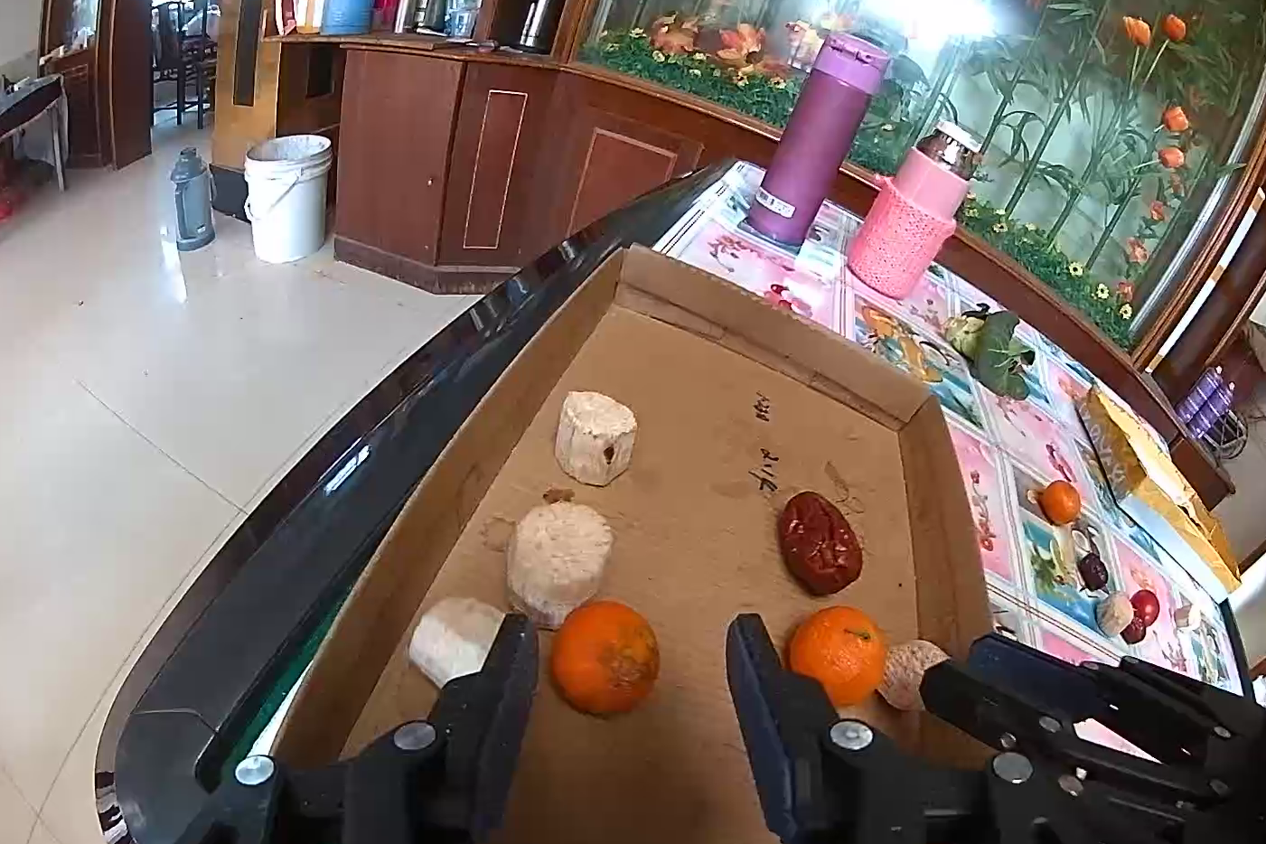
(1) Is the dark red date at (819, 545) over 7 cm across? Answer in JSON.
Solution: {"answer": false}
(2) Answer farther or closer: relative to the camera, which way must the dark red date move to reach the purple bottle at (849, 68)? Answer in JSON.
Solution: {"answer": "farther"}
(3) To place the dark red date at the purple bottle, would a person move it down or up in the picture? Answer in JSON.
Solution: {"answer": "up"}
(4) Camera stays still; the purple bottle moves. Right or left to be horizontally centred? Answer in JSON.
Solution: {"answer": "left"}
